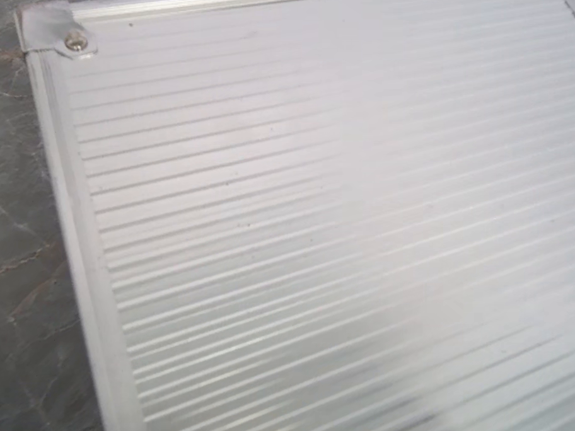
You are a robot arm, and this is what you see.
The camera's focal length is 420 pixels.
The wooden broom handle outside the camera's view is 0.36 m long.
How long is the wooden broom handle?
The wooden broom handle is 0.36 m long.
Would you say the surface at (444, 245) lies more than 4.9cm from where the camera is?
yes
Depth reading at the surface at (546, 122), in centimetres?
14.9cm
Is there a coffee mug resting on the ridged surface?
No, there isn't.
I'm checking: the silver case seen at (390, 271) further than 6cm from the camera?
yes
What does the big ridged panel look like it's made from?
Shiny metal, probably aluminium.
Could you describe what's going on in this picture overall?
A pale, silvery object with a ribbed top fills most of the view, edged by a smooth frame with a rounded cap and a rivet at the top-left corner. It lies on a dark grey-green surface with crack-like, marbled veins. Light reflects softly off the ridges.
